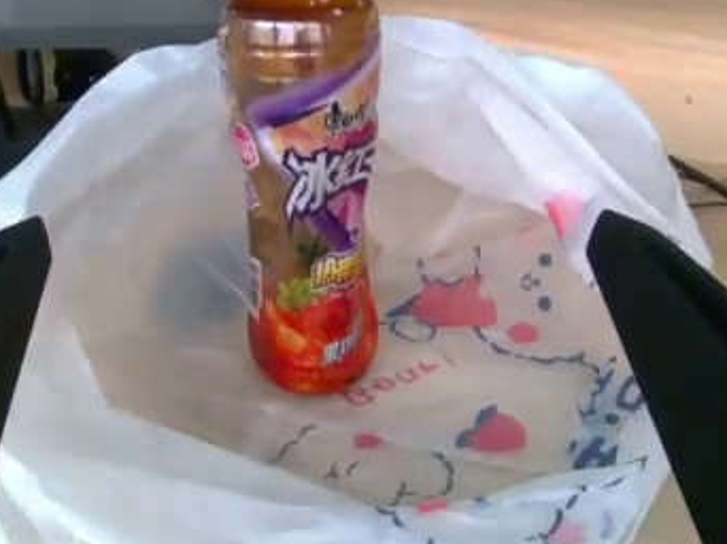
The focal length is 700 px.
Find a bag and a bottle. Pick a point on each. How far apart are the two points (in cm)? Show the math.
Bag: pixel (523, 464), depth ≈ 29.2 cm
Bottle: pixel (302, 20), depth ≈ 24.2 cm
Offset in the image plane ≈ 19.5 cm
Depth offset = 29.2 - 24.2 = 5.0 cm
Total distance = √(offset in the image plane² + depth offset²) = √(19.5² + 5.0²) = 20.1 cm
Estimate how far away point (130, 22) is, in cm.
49.5
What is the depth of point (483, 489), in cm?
28.1
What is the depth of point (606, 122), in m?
0.318
